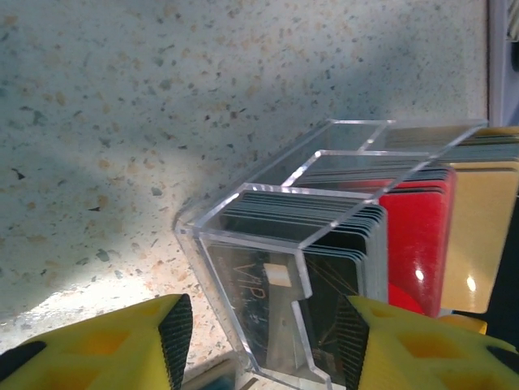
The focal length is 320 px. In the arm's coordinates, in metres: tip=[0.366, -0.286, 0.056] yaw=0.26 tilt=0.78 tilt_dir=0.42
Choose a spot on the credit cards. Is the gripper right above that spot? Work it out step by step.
Credit cards: pixel (414, 236)
Where the gripper would land: (188, 256)
Gap right in the image: about 0.064 m
Gap up in the image: about 0.007 m
Image right, in the arm's axes = (cos(yaw), sin(yaw)) = (cos(0.26), sin(0.26)) = (0.966, 0.257)
Image up, in the arm's axes = (-sin(yaw), cos(yaw)) = (-0.257, 0.966)
Move = gap right * image right + gap up * image up = 0.064 * (0.966, 0.257) + 0.007 * (-0.257, 0.966) = (0.060, 0.023) m
Goal = tip + move = (0.366, -0.286) + (0.060, 0.023) = (0.426, -0.263) m
Distance to move = sqrt(0.060^2 + 0.023^2) = 0.064 m
Lined up (within 0.02 m)? 0.064 >= 0.02, so no
